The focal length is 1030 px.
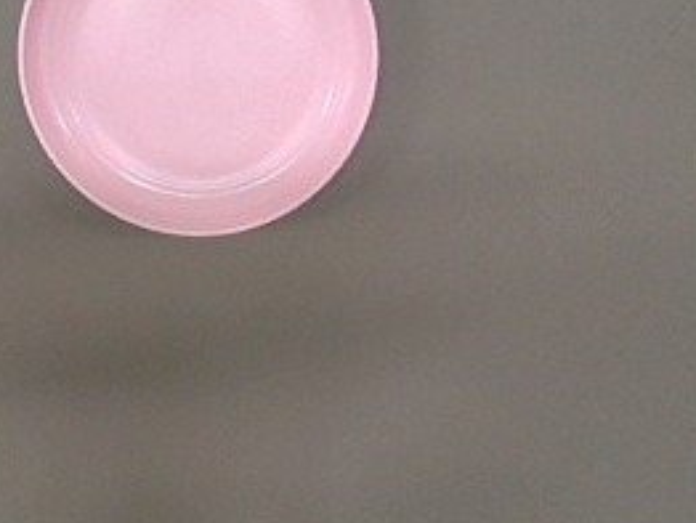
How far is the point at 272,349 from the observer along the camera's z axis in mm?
645

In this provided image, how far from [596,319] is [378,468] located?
6.56 inches

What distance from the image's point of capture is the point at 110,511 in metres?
0.665

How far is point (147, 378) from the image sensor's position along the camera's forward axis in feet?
2.098

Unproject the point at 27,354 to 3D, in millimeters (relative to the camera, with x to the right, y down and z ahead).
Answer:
(-200, 58, 623)

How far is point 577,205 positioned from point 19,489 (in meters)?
0.395

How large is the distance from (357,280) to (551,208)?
0.406 ft

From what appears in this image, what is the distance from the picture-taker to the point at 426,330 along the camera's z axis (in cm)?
65.5

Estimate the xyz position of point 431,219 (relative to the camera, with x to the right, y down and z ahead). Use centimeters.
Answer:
(4.8, -2.6, 63.3)

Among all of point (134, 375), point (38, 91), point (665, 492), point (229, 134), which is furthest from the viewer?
point (665, 492)

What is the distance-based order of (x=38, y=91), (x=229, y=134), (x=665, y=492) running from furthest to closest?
(x=665, y=492) > (x=229, y=134) > (x=38, y=91)

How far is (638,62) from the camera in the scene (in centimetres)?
62.0

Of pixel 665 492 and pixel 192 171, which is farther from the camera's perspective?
pixel 665 492

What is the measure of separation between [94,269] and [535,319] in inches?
10.82

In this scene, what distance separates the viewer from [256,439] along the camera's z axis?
2.174ft

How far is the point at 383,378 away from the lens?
0.662m

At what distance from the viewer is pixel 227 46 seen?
57.9cm

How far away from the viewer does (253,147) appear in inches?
23.53

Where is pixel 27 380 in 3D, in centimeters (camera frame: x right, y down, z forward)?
(-20.1, 7.5, 62.8)

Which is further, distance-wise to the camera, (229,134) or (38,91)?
(229,134)

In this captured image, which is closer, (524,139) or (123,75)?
(123,75)

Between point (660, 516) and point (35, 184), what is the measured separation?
1.522 ft

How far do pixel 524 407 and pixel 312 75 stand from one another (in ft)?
0.841
